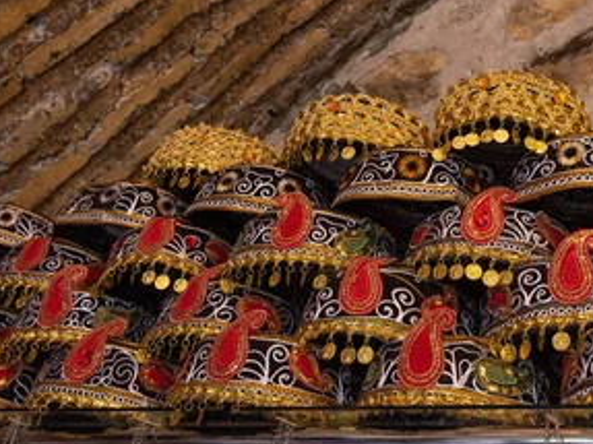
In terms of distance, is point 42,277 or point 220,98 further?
point 220,98

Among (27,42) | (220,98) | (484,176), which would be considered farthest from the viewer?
(220,98)

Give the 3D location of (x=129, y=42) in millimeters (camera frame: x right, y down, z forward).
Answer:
(-445, -481, 2612)

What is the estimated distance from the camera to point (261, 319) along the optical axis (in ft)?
4.72

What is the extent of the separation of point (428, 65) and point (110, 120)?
3.06 feet

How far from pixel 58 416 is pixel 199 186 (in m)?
0.56

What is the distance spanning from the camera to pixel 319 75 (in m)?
3.04

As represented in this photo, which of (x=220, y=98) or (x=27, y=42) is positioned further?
(x=220, y=98)

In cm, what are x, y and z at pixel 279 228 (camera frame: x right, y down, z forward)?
(-3, 1, 153)

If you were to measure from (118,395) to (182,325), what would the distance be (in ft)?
0.46

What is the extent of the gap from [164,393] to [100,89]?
52.5 inches

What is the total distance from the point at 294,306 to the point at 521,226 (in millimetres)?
440

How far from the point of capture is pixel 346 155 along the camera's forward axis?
64.7 inches

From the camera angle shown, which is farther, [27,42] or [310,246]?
[27,42]

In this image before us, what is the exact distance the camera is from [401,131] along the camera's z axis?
67.1 inches

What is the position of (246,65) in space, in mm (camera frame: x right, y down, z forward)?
(-148, -472, 2908)

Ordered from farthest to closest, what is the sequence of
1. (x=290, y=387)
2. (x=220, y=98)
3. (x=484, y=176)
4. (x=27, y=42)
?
(x=220, y=98) > (x=27, y=42) > (x=484, y=176) > (x=290, y=387)

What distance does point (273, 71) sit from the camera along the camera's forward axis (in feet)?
9.71

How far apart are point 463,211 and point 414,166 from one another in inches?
6.8

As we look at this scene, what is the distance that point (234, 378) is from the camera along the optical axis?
1351 mm

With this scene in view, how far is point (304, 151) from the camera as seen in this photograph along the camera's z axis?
1.69 meters

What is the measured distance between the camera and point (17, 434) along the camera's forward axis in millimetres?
1576

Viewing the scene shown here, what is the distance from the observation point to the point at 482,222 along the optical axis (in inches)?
53.8
